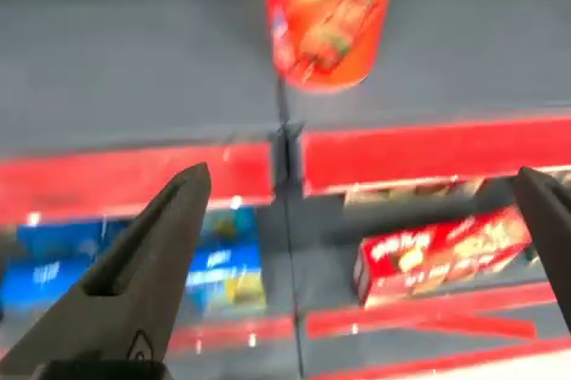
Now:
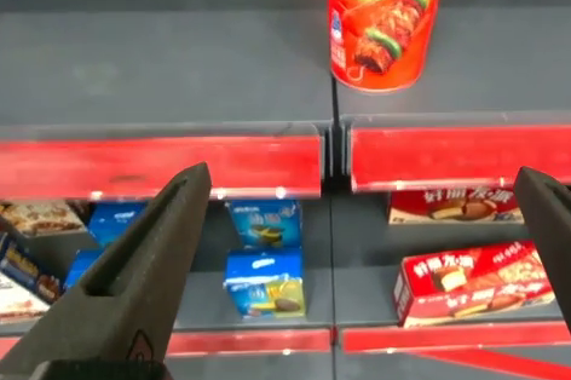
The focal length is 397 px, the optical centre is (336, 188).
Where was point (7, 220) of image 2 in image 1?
out of view
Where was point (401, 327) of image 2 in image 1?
[362, 307]
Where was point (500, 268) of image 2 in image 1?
[455, 243]
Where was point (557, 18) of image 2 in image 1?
[505, 2]
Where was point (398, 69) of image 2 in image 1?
[347, 66]
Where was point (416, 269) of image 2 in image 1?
[375, 251]
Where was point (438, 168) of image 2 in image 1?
[392, 169]
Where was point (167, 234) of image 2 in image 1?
on the gripper
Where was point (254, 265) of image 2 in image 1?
[211, 258]
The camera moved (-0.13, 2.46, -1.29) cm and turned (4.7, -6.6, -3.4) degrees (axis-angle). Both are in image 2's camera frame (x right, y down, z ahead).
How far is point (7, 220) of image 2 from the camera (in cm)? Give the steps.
Same point in image 1: out of view, so can't triangulate
Estimated depth ≈ 63.4 cm
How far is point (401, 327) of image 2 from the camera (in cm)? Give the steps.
Same point in image 1: (362, 307)
Lens distortion: small
Corrected for the turn = (362, 307) rotated by (-4.7, 6.6, 3.4) degrees = (401, 348)
Disparity in y = 348 - 327 = 21 px
Pixels from centre = 348 - 188 = 160 px
Depth = (focal length × move down - pixels from centre × move ahead) / disparity = (397 × 2.46 - 160 × (-1.29)) / 21 = (976.62 - (-206.4)) / 21 = 1183.02 / 21 = 56.3 cm
